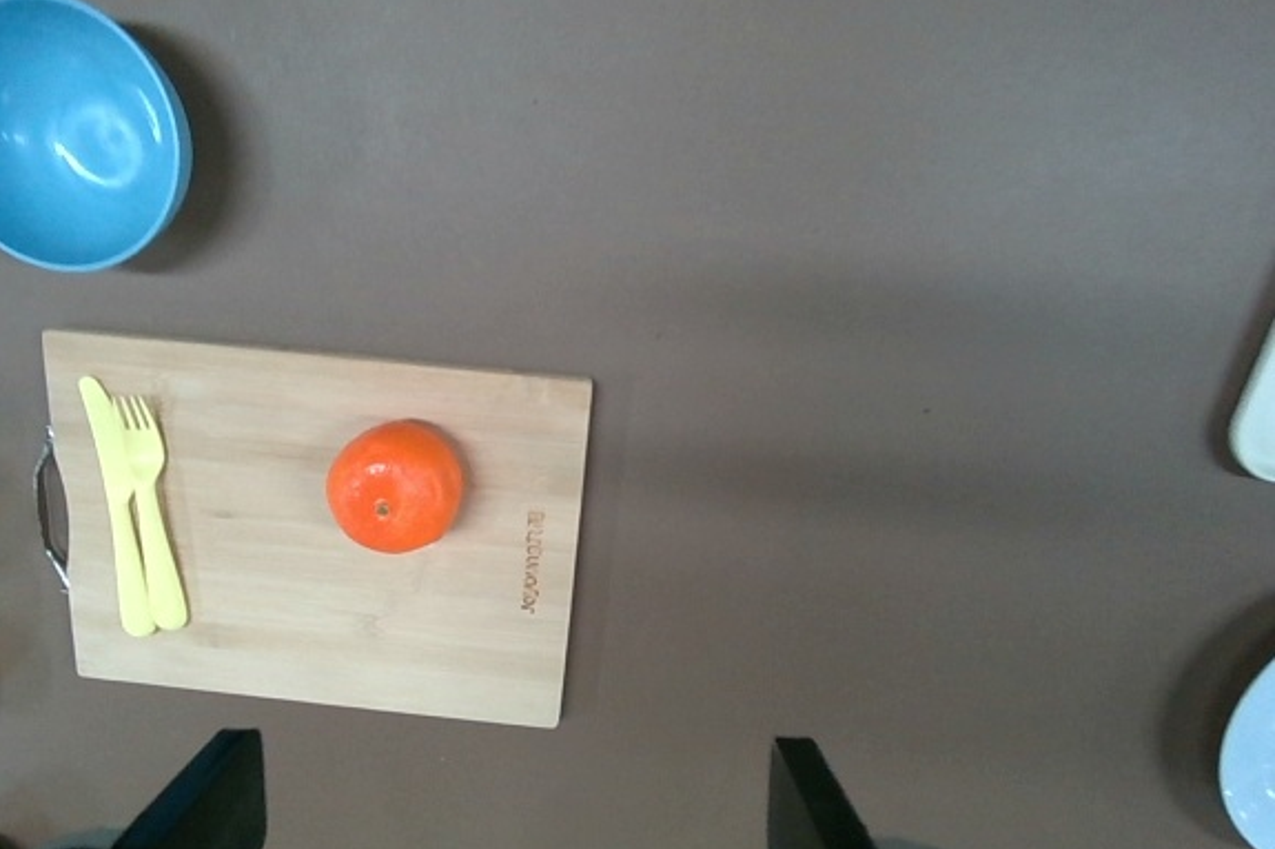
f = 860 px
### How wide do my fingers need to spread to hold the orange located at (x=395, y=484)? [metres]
0.076

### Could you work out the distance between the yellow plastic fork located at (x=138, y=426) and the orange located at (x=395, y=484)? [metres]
0.178

